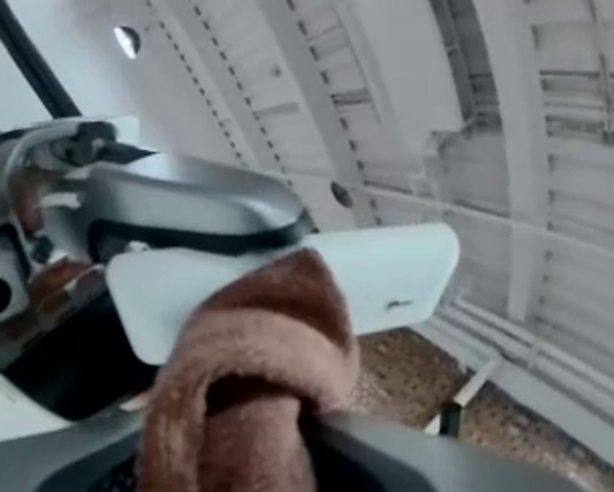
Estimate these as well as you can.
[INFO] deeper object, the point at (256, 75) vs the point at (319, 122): The point at (256, 75)
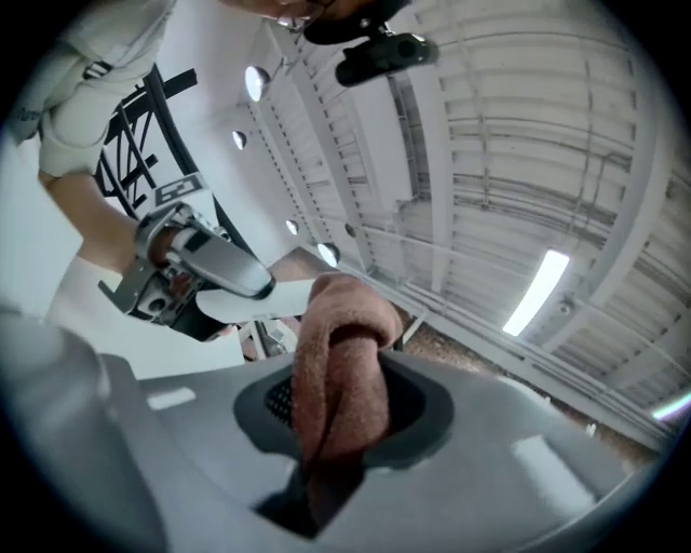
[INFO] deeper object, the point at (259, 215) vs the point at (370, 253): The point at (259, 215)
